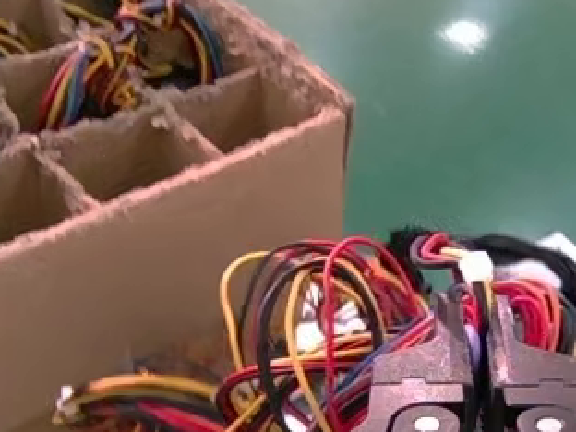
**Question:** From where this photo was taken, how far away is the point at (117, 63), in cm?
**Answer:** 62 cm or so.

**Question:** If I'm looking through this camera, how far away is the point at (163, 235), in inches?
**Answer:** I'd estimate 21 in.

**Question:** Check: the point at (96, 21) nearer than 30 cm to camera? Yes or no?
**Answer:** no

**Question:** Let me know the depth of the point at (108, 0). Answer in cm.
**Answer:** It's 69 cm away.

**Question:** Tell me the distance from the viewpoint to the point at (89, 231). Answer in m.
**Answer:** 0.49 m from the camera.

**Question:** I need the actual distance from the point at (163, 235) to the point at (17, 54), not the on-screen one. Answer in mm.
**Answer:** It comes to 193 mm.

